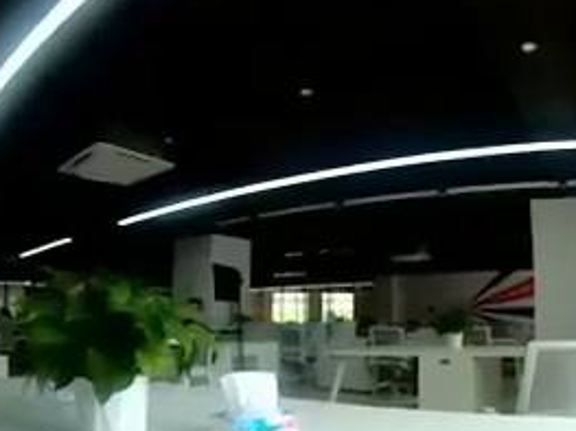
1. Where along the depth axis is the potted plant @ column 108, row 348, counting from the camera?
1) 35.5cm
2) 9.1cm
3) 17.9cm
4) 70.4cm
4) 70.4cm
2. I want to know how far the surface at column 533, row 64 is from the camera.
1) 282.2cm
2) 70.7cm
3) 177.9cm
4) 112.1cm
1) 282.2cm
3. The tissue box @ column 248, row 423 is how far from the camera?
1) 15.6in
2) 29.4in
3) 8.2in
2) 29.4in
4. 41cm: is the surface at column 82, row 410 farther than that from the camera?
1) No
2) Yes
2) Yes
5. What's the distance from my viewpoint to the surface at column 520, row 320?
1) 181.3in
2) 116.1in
1) 181.3in
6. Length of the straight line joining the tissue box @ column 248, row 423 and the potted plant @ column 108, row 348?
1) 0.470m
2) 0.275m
2) 0.275m
